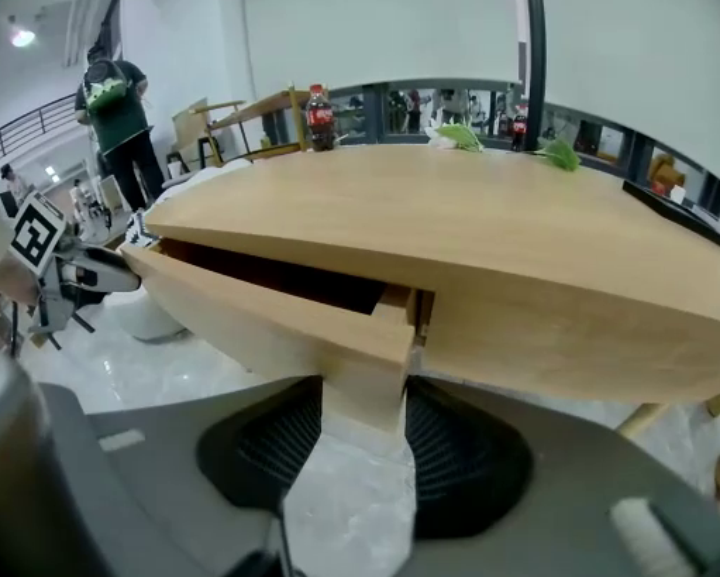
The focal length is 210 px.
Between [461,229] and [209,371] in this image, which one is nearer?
[461,229]

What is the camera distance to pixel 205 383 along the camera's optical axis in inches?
19.15

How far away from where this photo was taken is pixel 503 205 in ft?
0.349

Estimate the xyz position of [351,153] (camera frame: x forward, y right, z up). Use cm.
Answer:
(35.2, -1.7, 25.0)

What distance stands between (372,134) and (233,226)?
132.6cm

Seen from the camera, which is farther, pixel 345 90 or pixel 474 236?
pixel 345 90

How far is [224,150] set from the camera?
122.2 centimetres

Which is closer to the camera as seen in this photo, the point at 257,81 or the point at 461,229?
the point at 461,229

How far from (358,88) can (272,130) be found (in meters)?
0.864

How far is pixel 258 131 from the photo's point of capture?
129.8cm

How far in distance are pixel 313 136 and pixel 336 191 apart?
0.403 meters

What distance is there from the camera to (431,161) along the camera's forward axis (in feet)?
0.749

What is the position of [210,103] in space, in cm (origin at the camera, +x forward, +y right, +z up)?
(107.5, -114.9, 136.0)

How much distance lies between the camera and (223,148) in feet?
3.971

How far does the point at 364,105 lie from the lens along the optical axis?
989 millimetres

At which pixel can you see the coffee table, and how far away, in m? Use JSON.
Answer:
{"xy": [524, 258], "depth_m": 0.067}

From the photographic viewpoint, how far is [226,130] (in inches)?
45.57

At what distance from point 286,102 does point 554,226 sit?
1.078 metres
